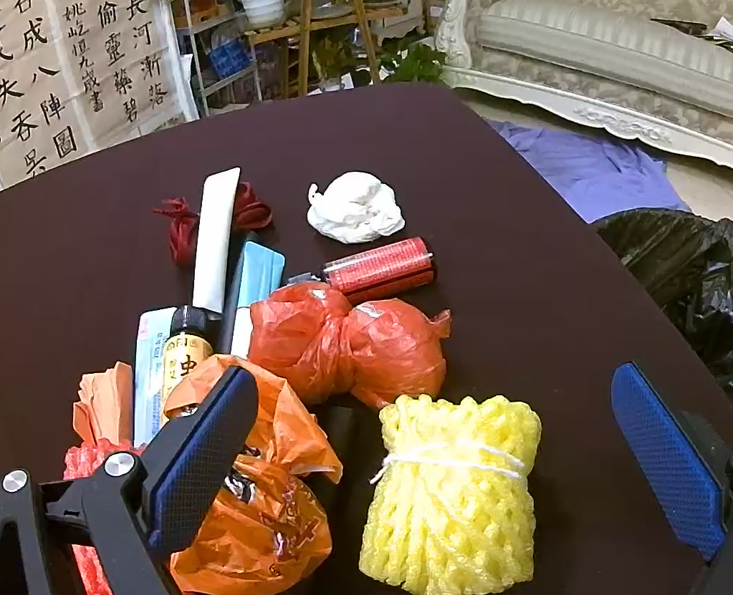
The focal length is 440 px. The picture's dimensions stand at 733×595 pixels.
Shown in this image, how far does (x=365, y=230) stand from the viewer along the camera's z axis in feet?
0.765

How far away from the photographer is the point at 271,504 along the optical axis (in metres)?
0.114

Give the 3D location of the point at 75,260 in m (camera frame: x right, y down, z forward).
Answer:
(-0.207, -0.019, 0.260)

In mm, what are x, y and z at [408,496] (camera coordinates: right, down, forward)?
(10, 57, 116)

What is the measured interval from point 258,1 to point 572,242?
1327 millimetres

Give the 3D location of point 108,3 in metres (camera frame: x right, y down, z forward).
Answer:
(-0.712, -0.717, 0.802)

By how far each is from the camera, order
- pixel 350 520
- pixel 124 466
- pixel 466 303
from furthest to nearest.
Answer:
pixel 466 303 > pixel 350 520 > pixel 124 466

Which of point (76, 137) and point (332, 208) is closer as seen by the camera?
point (332, 208)

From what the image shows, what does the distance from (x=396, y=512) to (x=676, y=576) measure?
0.111 m

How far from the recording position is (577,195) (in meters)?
1.216

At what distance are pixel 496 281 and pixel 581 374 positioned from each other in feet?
0.216

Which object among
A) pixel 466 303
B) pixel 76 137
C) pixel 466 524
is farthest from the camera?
pixel 76 137

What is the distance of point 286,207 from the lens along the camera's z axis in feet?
0.900

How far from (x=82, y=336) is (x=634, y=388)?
0.849 ft

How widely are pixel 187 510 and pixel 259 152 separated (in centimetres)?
30.0

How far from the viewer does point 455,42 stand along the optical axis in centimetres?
149.1

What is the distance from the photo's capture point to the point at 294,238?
0.253 meters

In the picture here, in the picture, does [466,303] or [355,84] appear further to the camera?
[355,84]

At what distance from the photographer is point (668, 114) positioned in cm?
117.3

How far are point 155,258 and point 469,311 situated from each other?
190 mm

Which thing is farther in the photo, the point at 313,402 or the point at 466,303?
the point at 466,303

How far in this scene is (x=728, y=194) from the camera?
1.163 metres

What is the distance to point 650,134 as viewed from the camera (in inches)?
49.74
